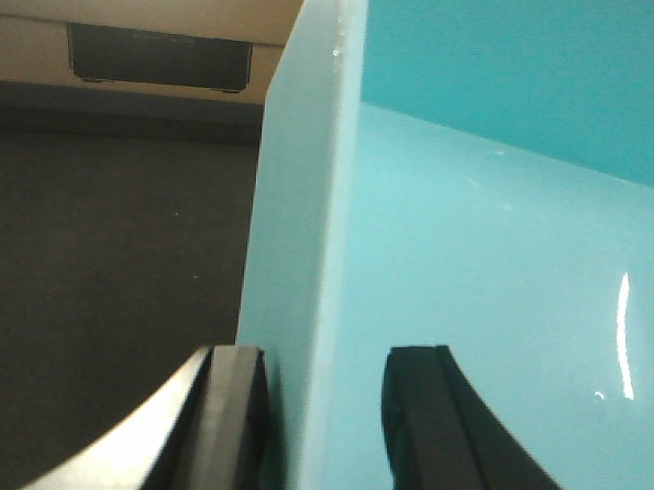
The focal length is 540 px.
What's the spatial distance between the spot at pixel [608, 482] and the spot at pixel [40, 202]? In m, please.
Estimated: 0.705 meters.
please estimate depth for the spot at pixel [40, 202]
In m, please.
Roughly 0.708 meters from the viewpoint.
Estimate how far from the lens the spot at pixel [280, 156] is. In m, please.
It's about 0.178 meters away.
